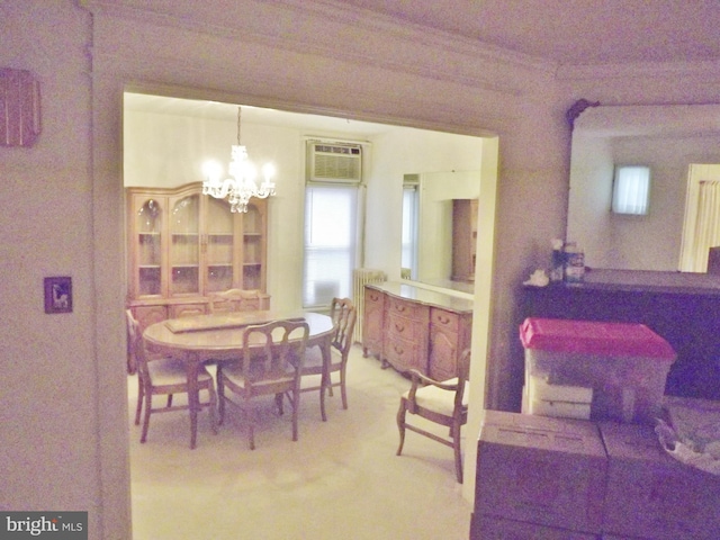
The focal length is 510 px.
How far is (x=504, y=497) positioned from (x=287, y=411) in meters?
3.07

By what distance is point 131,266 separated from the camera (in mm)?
4852

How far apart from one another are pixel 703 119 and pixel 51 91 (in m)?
2.67

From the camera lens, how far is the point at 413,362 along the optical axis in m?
4.64

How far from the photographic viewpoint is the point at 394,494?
9.64 ft

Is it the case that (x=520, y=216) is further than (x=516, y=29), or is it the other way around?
(x=520, y=216)

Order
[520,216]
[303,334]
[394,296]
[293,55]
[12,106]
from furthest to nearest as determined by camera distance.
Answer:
[394,296]
[303,334]
[520,216]
[293,55]
[12,106]

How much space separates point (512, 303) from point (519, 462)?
1.38m

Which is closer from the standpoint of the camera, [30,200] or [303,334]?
[30,200]

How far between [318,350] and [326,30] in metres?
2.93

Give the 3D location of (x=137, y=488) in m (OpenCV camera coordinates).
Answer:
(-1.27, 1.25, 2.93)

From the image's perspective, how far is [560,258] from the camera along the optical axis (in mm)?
2492

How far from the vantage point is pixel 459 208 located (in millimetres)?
4809

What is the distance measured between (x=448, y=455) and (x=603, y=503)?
231 cm

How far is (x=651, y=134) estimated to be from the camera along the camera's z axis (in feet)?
8.22

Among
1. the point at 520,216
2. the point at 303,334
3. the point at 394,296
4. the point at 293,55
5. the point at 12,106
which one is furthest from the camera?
the point at 394,296

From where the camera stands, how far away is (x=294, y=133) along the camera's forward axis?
5672 millimetres

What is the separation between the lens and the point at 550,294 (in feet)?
7.91

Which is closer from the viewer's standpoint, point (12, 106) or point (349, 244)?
point (12, 106)

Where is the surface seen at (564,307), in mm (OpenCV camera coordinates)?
(954, 176, 2402)

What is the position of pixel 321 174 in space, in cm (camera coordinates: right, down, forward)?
(-44, -107, 581)

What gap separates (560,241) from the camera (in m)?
2.50

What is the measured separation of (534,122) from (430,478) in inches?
83.7
